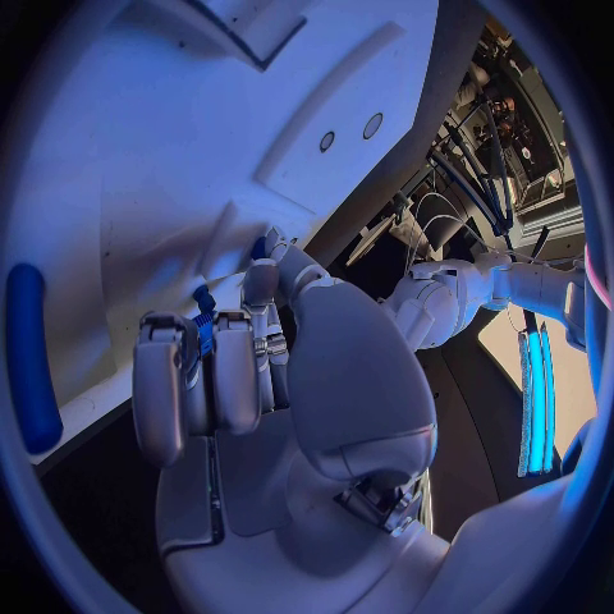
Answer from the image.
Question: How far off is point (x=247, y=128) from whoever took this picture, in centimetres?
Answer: 5.9 centimetres, roughly.

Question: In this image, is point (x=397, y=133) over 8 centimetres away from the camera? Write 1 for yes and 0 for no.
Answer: 1

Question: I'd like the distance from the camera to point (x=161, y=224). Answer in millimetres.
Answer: Point (x=161, y=224) sits about 60 millimetres away.

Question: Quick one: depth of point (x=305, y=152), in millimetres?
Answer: Estimated at 86 millimetres.

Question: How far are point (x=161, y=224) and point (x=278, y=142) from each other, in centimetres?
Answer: Close to 6.7 centimetres.

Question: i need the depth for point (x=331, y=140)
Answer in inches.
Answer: 3.6 inches, roughly.

